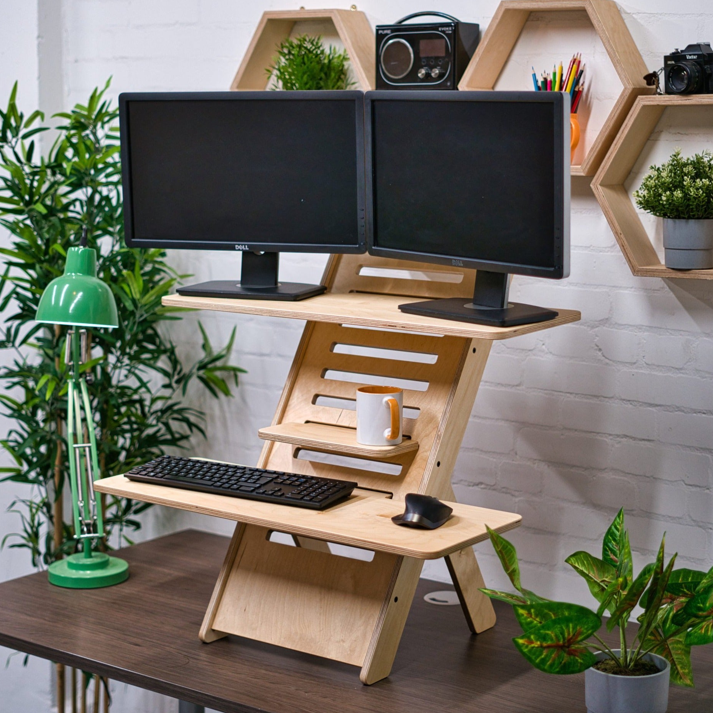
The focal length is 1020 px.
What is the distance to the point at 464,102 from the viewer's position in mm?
1810

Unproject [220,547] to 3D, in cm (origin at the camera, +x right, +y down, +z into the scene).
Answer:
(-34, 48, 257)

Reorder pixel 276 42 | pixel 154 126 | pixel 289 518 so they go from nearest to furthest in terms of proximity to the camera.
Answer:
pixel 289 518 → pixel 154 126 → pixel 276 42

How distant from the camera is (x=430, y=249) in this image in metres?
1.94

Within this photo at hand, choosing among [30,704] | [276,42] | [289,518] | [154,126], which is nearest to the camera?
[289,518]

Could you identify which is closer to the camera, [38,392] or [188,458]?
[188,458]

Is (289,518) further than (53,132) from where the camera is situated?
No

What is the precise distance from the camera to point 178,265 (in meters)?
2.90

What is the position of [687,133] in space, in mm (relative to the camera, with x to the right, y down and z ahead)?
(663, -446, 2044)

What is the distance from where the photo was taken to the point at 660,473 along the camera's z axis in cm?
215

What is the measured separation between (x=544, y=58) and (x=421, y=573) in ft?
4.04

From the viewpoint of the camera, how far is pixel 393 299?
82.6 inches

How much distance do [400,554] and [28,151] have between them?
5.12 feet

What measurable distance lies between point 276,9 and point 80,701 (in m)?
2.06

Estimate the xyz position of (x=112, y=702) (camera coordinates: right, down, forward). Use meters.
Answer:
(-0.72, 1.02, 3.02)

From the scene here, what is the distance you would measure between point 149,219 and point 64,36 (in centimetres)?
107

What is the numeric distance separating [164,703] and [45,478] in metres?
0.73

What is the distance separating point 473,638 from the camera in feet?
6.68

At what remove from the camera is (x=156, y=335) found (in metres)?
2.79

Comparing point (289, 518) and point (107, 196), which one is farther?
point (107, 196)

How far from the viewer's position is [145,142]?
7.13 feet

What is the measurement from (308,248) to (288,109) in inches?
11.0

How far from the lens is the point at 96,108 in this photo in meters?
2.74
